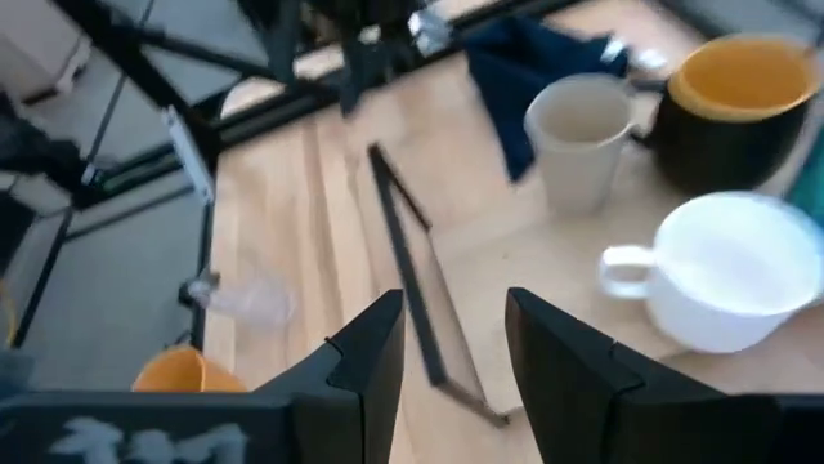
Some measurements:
Starting a slow downward pan at the top of the picture, which would a viewer see before the other: the black mug or the handle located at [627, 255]?
the black mug
Suppose the image is cut in two down the middle and only the right piece is saved. Is the black mug in the saved piece?
yes
If the black mug were shoved to the left across the picture, would it head toward the middle or the edge?
the middle
